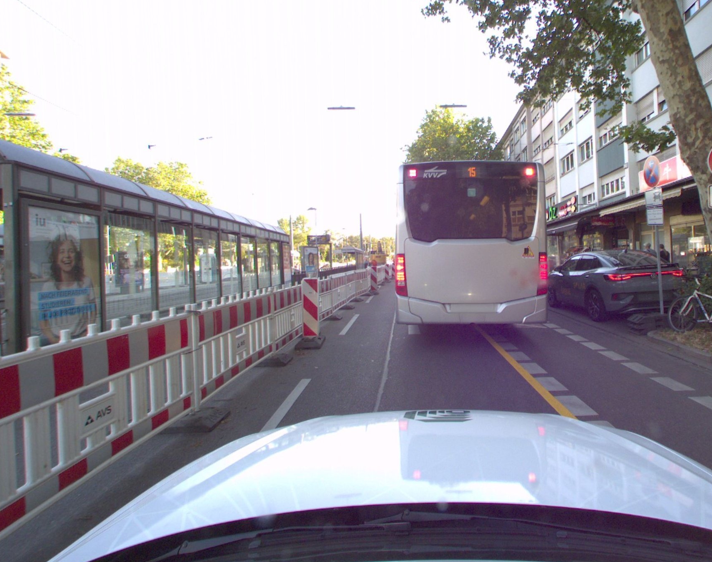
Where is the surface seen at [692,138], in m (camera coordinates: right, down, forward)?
(5.14, -2.14, 5.24)

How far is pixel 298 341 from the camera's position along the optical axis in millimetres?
7408

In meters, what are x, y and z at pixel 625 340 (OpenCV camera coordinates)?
(4.86, 1.08, 6.60)

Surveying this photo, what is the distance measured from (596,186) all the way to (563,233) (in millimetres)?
5576

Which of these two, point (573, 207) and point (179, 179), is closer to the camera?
point (573, 207)

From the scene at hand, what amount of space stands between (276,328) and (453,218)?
3.59 metres

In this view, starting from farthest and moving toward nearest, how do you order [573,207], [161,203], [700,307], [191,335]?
[573,207], [161,203], [700,307], [191,335]

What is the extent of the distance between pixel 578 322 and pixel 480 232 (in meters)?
4.35

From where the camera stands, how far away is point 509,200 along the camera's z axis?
20.3 feet

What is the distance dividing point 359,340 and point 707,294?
597 centimetres

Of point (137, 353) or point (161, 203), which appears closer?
point (137, 353)

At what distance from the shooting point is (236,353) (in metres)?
5.22

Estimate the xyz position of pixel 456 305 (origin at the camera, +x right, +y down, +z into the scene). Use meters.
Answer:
(1.66, 0.40, 6.43)

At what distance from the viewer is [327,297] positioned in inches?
406

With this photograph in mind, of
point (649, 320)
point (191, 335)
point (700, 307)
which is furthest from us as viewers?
point (649, 320)

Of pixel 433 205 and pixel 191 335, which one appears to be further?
pixel 433 205

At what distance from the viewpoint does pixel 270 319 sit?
635cm

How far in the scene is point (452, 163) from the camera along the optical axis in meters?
6.43

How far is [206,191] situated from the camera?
73238 millimetres

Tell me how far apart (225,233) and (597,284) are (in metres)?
10.0

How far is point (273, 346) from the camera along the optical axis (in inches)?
252

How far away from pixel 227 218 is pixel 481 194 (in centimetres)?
787

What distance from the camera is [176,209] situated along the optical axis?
9009 mm
